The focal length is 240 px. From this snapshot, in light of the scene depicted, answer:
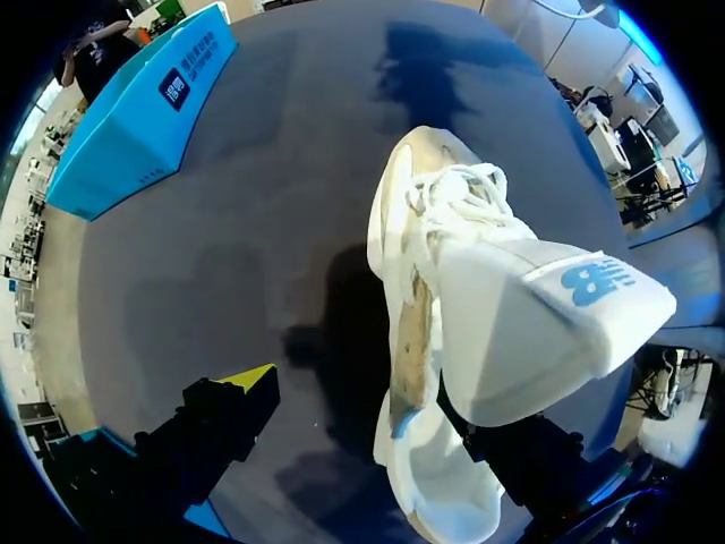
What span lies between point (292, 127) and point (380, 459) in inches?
13.34

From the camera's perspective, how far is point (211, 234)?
0.204m

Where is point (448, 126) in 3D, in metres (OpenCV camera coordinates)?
(0.097, -0.167, 0.214)

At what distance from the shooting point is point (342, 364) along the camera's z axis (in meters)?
0.184

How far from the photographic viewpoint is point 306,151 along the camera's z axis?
8.39 inches

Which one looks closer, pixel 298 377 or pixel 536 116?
pixel 298 377

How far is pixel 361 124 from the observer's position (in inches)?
8.52

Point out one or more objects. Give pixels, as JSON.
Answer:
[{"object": "tongue", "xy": [544, 328]}]

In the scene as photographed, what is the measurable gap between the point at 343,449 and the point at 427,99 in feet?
1.252

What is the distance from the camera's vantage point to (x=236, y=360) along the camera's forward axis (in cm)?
18.6

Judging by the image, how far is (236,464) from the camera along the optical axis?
17.0 cm

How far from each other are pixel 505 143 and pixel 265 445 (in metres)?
0.412

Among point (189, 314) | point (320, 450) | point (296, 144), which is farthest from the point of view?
point (296, 144)

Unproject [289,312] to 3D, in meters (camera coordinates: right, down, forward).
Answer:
(-0.059, 0.029, 0.191)

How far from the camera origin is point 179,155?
21.4 centimetres

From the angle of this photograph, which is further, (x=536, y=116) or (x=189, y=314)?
(x=536, y=116)

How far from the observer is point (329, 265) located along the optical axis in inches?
7.71

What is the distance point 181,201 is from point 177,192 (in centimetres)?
2.0
